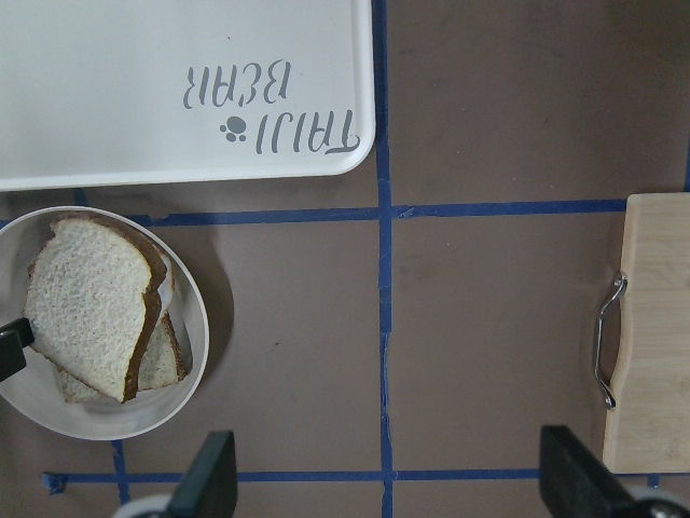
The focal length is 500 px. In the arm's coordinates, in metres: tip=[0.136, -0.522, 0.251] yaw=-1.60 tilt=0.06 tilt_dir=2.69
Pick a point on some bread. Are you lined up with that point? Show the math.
Bread: at (92, 310)
Where the gripper would land: (372, 281)
Error right in the picture ≈ -0.215 m
Error up in the picture ≈ -0.012 m
Picture right, in the arm's axes = (cos(yaw), sin(yaw)) = (cos(-1.60), sin(-1.60)) = (-0.029, -1.000)
Picture up, in the arm's axes = (-sin(yaw), cos(yaw)) = (1.000, -0.029)
Move = error right * picture right + error up * picture up = -0.215 * (-0.029, -1.000) + (-0.012) * (1.000, -0.029) = (-0.006, 0.215) m
Target = tip + move = (0.136, -0.522) + (-0.006, 0.215) = (0.130, -0.307) m
Length of the move = sqrt((-0.006)^2 + 0.215^2) = 0.215 m
Lined up (within 0.02 m)? 0.215 >= 0.02, so no
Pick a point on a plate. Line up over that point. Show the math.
Plate: at (32, 391)
Where the gripper would land: (372, 281)
Error right in the picture ≈ -0.288 m
Error up in the picture ≈ -0.088 m
Picture right, in the arm's axes = (cos(yaw), sin(yaw)) = (cos(-1.60), sin(-1.60)) = (-0.029, -1.000)
Picture up, in the arm's axes = (-sin(yaw), cos(yaw)) = (1.000, -0.029)
Move = error right * picture right + error up * picture up = -0.288 * (-0.029, -1.000) + (-0.088) * (1.000, -0.029) = (-0.080, 0.291) m
Target = tip + move = (0.136, -0.522) + (-0.080, 0.291) = (0.056, -0.231) m
Length of the move = sqrt((-0.080)^2 + 0.291^2) = 0.302 m
Lined up before the move (within 0.02 m)? 0.302 >= 0.02, so no
